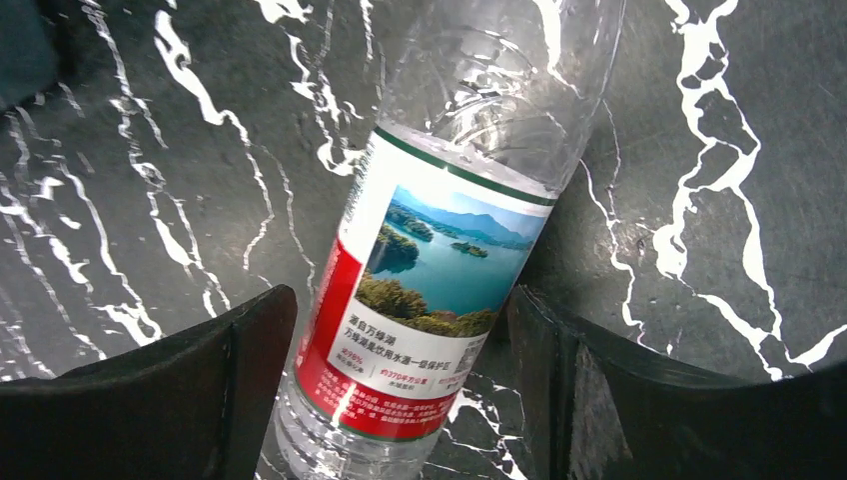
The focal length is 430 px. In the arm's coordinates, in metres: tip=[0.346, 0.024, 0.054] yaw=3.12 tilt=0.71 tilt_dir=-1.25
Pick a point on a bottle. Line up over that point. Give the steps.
Bottle: pixel (465, 167)
Going straight down, the gripper lands at: (399, 294)
Gap right in the picture: about 0.025 m
Gap up in the picture: about 0.044 m
Picture right, in the arm's axes = (cos(yaw), sin(yaw)) = (cos(3.12), sin(3.12)) = (-1.000, 0.022)
Picture up, in the arm's axes = (-sin(yaw), cos(yaw)) = (-0.022, -1.000)
Move = gap right * picture right + gap up * picture up = 0.025 * (-1.000, 0.022) + 0.044 * (-0.022, -1.000) = (-0.026, -0.043) m
Target = tip + move = (0.346, 0.024) + (-0.026, -0.043) = (0.320, -0.019) m
Length of the move = sqrt((-0.026)^2 + (-0.043)^2) = 0.050 m
Lined up to begin with (within 0.02 m)? 0.050 >= 0.02, so no
